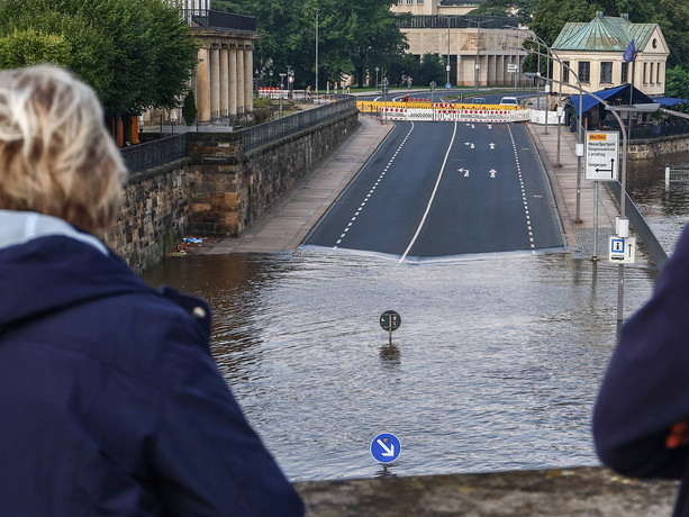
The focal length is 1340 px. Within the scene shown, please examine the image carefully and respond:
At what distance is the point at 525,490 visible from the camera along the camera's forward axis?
3.31 m

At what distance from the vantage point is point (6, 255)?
7.64 ft

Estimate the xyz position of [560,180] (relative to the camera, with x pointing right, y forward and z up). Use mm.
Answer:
(11895, 73129, 4301)

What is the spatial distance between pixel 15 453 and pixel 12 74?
0.71m

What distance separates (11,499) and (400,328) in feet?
124

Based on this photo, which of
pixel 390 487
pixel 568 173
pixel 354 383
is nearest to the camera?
pixel 390 487

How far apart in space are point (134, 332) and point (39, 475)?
0.96 ft

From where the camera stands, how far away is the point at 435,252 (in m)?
54.5

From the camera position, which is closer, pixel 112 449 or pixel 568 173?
pixel 112 449

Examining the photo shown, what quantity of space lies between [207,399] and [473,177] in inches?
2860

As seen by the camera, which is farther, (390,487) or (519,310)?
(519,310)

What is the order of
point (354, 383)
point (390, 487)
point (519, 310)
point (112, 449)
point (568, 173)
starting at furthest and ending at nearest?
point (568, 173), point (519, 310), point (354, 383), point (390, 487), point (112, 449)

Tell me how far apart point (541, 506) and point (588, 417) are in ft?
92.7

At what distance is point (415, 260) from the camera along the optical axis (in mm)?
52735

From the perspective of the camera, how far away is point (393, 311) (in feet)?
126

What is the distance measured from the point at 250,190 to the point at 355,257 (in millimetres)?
8555

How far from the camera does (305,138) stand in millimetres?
74569

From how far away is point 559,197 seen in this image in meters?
67.6

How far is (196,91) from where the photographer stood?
74.8 metres

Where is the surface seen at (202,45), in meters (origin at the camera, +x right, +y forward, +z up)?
(-7.67, 72.54, 11.55)

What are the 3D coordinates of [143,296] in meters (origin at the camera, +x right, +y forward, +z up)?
(-0.36, 2.39, -0.07)

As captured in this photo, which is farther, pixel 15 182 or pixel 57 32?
pixel 57 32

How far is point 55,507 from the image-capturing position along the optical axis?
232cm
